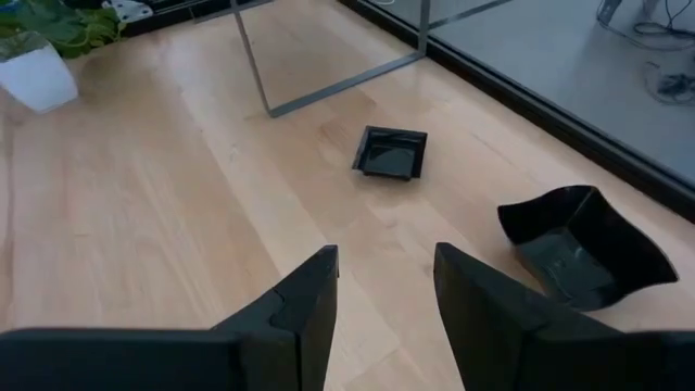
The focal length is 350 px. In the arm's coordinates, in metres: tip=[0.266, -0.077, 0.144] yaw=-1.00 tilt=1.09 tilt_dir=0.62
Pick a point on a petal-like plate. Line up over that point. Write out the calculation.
Petal-like plate: at (586, 255)
Spot straight below the gripper: (389, 384)
Error right in the image ≈ 0.158 m
Error up in the image ≈ 0.087 m
Image right, in the arm's axes = (cos(yaw), sin(yaw)) = (cos(-1.00), sin(-1.00)) = (0.540, -0.841)
Image up, in the arm's axes = (-sin(yaw), cos(yaw)) = (0.841, 0.540)
Move = error right × image right + error up × image up = 0.158 × (0.540, -0.841) + 0.087 × (0.841, 0.540) = (0.158, -0.086) m
New position = tip + move = (0.266, -0.077) + (0.158, -0.086) = (0.424, -0.163) m
Length of the move = √(0.158² + (-0.086)²) = 0.180 m
Lined up before moving (within 0.02 m)? 0.180 ≥ 0.02, so no
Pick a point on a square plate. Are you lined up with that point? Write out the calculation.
Square plate: at (391, 153)
Spot straight below the gripper: (389, 384)
Error right in the image ≈ 0.017 m
Error up in the image ≈ 0.201 m
Image right, in the arm's axes = (cos(yaw), sin(yaw)) = (cos(-1.00), sin(-1.00)) = (0.540, -0.841)
Image up, in the arm's axes = (-sin(yaw), cos(yaw)) = (0.841, 0.540)
Move = error right × image right + error up × image up = 0.017 × (0.540, -0.841) + 0.201 × (0.841, 0.540) = (0.178, 0.094) m
New position = tip + move = (0.266, -0.077) + (0.178, 0.094) = (0.444, 0.017) m
Length of the move = √(0.178² + 0.094²) = 0.201 m
Lined up (within 0.02 m)? 0.201 ≥ 0.02, so no
